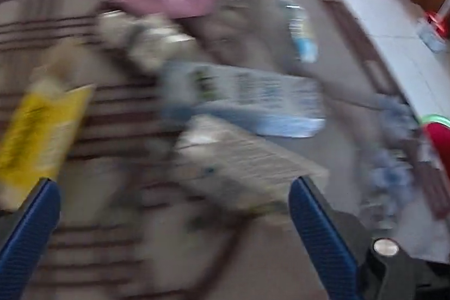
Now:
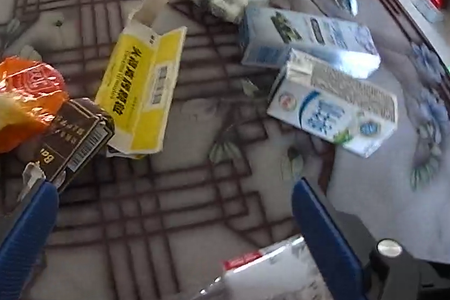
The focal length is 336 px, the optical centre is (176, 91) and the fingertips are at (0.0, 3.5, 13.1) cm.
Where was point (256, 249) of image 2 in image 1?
out of view
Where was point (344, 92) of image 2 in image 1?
[253, 166]
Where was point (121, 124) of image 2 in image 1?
[13, 181]
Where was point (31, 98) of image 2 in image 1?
out of view
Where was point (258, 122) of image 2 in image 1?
[162, 187]
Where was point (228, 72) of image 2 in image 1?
[143, 130]
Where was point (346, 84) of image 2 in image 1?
[258, 157]
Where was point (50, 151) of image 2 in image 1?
out of view
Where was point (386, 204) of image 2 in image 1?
[301, 286]
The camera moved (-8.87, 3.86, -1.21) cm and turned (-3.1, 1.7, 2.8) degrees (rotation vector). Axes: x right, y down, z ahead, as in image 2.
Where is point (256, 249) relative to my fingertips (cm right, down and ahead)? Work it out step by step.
Match in image 1: out of view, so can't triangulate
Depth by eye ≈ 22.6 cm
Right of the camera ≈ 6.0 cm
Down from the camera ≈ 11.8 cm
From the fingertips = (right, down, depth) - fingertips = (6.0, 11.8, 22.6) - (0.0, 3.5, 13.1) = (6.0, 8.3, 9.5) cm
If I closed now, would that point be between the fingertips? no
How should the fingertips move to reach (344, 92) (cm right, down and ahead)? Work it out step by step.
Match in image 1: (253, 166)
Lens distortion: too large to triangulate
Depth by eye ≈ 25.0 cm
Right of the camera ≈ 13.8 cm
Down from the camera ≈ 0.1 cm
From the fingertips = (right, down, depth) - fingertips = (13.8, 0.1, 25.0) - (0.0, 3.5, 13.1) = (13.8, -3.4, 11.9) cm
If I closed now, would that point be between the fingertips? no
